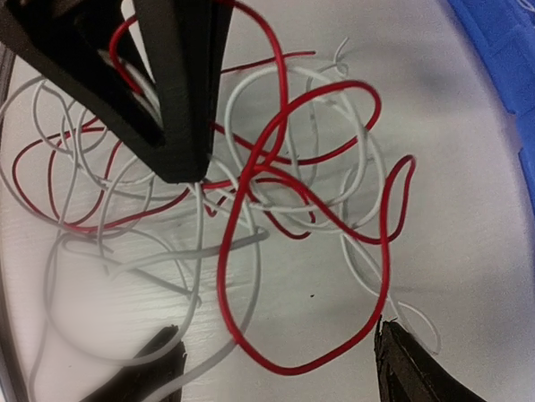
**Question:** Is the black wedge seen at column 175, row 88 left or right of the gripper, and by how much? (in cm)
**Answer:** Left 2 centimetres.

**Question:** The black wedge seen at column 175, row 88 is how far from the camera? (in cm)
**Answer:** Around 6 centimetres.

